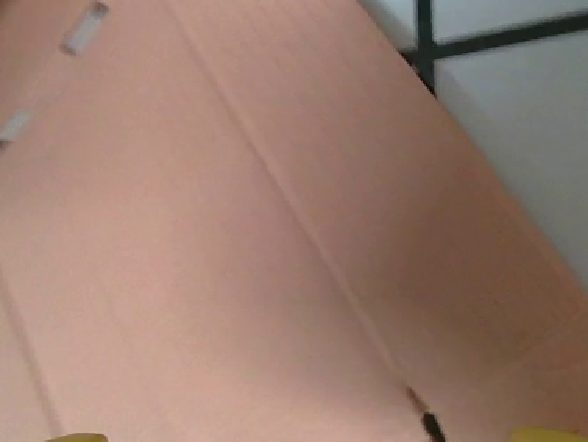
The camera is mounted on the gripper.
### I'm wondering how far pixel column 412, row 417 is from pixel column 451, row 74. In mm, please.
Straight line: 69 mm.

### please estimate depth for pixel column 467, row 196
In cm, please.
It's about 12 cm away.

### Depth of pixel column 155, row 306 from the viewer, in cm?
The camera is 16 cm from pixel column 155, row 306.

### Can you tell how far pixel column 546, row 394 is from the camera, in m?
I'd say 0.11 m.

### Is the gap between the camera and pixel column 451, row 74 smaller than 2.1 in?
No.

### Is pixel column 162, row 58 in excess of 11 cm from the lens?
Yes.

